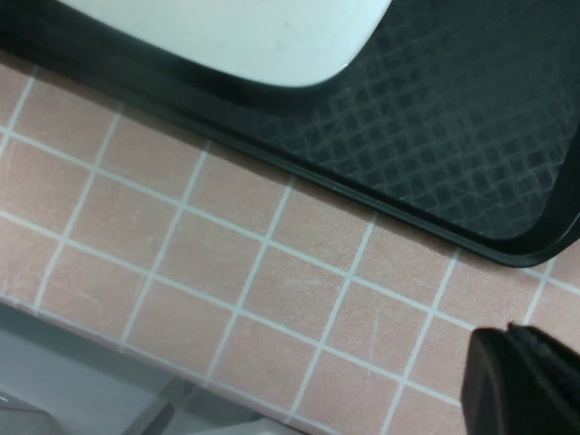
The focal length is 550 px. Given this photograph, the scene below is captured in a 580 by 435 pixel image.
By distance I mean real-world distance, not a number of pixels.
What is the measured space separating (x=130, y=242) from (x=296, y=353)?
0.356 ft

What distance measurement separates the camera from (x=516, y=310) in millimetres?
302

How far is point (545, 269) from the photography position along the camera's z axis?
0.992 ft

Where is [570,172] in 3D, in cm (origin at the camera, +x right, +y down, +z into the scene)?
(15.2, -2.4, 29.5)

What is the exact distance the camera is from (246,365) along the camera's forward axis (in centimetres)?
29.9

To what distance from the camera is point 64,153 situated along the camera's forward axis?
298 millimetres

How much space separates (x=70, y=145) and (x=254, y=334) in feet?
0.464

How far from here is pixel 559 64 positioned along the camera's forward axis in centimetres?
29.9

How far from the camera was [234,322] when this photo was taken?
11.79 inches

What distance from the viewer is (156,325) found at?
0.298m

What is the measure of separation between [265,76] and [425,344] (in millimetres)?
167

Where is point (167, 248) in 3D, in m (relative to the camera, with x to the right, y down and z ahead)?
(-0.067, 0.017, 0.299)

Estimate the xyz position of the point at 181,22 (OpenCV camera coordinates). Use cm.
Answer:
(-5.7, -10.2, 29.1)

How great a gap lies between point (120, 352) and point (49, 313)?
4.3cm

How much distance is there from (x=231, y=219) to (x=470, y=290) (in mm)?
138

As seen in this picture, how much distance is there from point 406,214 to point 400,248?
2.1 centimetres

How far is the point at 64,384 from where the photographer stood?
1.748 ft

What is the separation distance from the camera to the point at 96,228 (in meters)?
0.298
